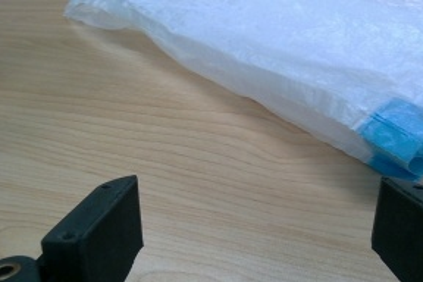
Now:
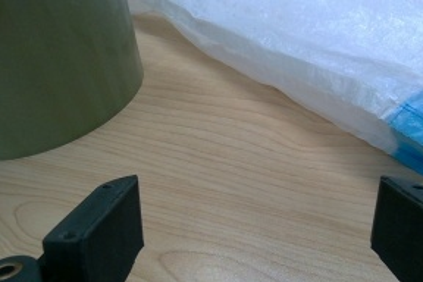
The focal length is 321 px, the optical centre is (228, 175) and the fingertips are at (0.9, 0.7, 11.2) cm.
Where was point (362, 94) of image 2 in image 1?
[333, 106]
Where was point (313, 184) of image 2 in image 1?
[291, 197]
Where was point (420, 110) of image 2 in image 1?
[390, 120]
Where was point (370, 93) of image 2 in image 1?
[341, 104]
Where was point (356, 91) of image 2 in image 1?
[328, 103]
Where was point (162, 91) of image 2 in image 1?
[141, 107]
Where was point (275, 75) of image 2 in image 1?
[251, 88]
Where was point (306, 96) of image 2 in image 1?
[282, 107]
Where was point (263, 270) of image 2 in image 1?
out of view
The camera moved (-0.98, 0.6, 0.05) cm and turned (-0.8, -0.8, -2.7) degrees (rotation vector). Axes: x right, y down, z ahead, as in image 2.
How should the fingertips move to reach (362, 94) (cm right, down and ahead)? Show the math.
Same point in image 1: (333, 106)
Lens distortion: small
With the camera's turn undone = (333, 106) rotated by (0.8, 0.8, 2.7) degrees = (342, 106)
Shift in x = 342 - 362 = -20 px
Pixels from centre = 342 - 228 = 114 px
Depth = (focal length * move right - pixels from centre * move ahead) / shift = (321 * (-0.98) - 114 * 0.05) / (-20) = (-314.58 - 5.7) / (-20) = -320.28 / (-20) = 16.0 cm
Right of the camera = (x - centre x) * depth / focal length = (362 - 228) * 16.0 / 321 = 6.7 cm
Down from the camera = (y - centre y) * depth / focal length = (94 - 175) * 16.0 / 321 = -4.0 cm
From the fingertips = (right, down, depth) - fingertips = (6.7, -4.0, 16.0) - (0.9, 0.7, 11.2) = (5.8, -4.7, 4.8) cm
Is that point where the fingertips would close? no
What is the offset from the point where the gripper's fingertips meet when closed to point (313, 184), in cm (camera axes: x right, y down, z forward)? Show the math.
Same point in image 1: (291, 197)
Lens distortion: small
With the camera's turn undone = (291, 197) rotated by (0.8, 0.8, 2.7) degrees = (295, 196)
Shift in x = 295 - 313 = -18 px
Pixels from centre = 295 - 228 = 67 px
Depth = (focal length * move right - pixels from centre * move ahead) / shift = (321 * (-0.98) - 67 * 0.05) / (-18) = (-314.58 - 3.35) / (-18) = -317.93 / (-18) = 17.7 cm
Right of the camera = (x - centre x) * depth / focal length = (313 - 228) * 17.7 / 321 = 4.7 cm
Down from the camera = (y - centre y) * depth / focal length = (184 - 175) * 17.7 / 321 = 0.5 cm
From the fingertips = (right, down, depth) - fingertips = (4.7, 0.5, 17.7) - (0.9, 0.7, 11.2) = (3.8, -0.2, 6.5) cm
Is that point where the fingertips would close? no
